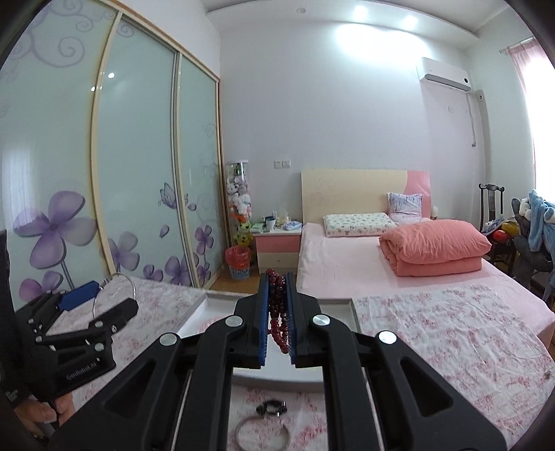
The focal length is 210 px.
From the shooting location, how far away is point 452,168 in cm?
191.1

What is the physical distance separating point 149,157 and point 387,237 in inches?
68.03

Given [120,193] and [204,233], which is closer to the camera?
[120,193]

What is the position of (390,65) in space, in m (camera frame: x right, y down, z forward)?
(1.348, -1.901, 1.748)

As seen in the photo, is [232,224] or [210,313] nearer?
[210,313]

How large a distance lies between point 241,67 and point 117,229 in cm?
225.0

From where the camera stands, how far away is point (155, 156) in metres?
1.283

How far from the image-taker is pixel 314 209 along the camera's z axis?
2.222 meters

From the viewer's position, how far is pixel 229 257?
2090mm

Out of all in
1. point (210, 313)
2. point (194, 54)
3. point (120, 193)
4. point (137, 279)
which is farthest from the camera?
point (194, 54)

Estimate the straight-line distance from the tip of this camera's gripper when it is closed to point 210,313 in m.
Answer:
0.369

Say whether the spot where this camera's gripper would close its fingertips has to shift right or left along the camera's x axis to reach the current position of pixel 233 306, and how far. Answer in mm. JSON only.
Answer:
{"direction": "left", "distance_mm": 98}

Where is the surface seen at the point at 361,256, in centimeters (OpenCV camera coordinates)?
(58.4, 21.5, 139.5)

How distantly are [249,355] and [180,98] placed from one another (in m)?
1.948

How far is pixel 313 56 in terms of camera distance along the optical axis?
1887 mm

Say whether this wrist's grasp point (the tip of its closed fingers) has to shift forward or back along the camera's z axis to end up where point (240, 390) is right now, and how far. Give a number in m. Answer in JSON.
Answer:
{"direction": "forward", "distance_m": 0.109}

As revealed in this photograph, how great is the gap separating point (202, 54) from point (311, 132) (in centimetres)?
150.1

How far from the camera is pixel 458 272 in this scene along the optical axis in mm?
924

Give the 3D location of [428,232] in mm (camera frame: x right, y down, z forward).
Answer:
(904, 47, 1044)

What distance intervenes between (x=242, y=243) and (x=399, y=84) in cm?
262.6

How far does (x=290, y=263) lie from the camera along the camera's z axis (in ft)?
6.901

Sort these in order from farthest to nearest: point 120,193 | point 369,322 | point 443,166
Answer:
point 443,166
point 120,193
point 369,322

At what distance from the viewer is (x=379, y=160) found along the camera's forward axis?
6.811ft

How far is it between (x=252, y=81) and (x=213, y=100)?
50.4 cm

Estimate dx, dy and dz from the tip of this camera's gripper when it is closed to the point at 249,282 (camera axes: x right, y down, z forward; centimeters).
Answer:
(-27.0, 52.9, 190.7)

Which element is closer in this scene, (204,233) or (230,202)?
(204,233)

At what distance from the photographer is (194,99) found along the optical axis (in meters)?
1.670
